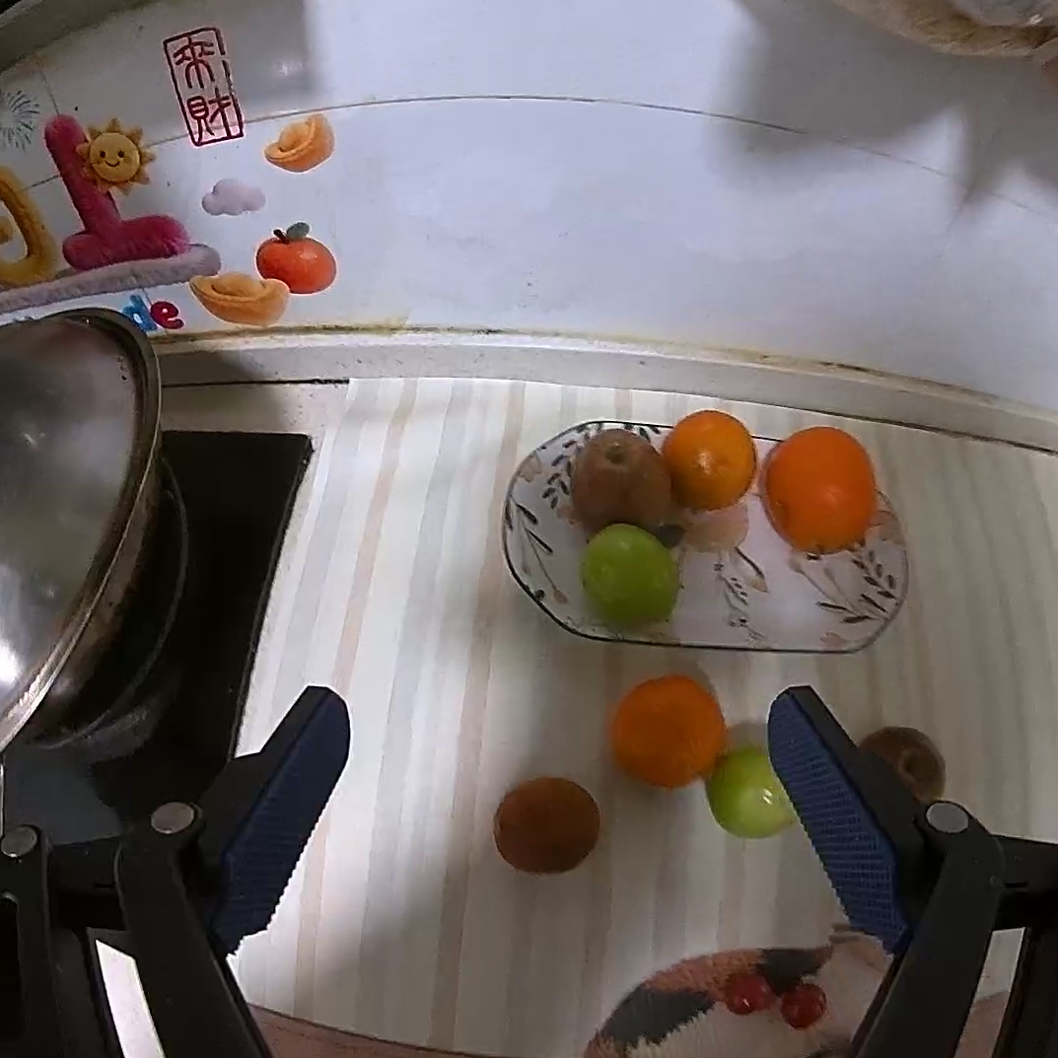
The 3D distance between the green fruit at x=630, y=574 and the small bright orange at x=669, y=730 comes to 8.9 cm.
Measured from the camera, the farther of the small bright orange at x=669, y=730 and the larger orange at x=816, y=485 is the larger orange.
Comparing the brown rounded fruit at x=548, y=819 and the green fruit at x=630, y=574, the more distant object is the green fruit.
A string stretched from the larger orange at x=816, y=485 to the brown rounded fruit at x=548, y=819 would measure 24.8 cm.
